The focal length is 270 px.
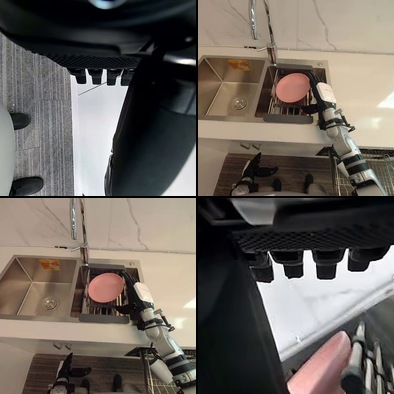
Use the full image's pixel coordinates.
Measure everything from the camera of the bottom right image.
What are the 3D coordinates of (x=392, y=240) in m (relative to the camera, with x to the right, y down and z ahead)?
(0.028, -0.016, 0.079)

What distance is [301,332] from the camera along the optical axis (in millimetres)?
521

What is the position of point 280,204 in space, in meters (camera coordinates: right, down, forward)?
(-0.003, -0.018, 0.055)

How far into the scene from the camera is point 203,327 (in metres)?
0.05

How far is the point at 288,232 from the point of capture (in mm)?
69

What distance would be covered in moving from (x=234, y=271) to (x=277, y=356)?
0.093 ft

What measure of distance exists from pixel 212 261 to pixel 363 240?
43mm

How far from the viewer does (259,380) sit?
63 mm

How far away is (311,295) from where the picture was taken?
20.15 inches

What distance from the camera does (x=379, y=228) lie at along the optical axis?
0.07 meters

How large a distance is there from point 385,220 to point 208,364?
50 mm

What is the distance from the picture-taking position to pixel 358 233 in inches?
2.83

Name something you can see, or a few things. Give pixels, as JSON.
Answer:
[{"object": "pink plate", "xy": [320, 380]}]

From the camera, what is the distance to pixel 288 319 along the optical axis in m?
0.53
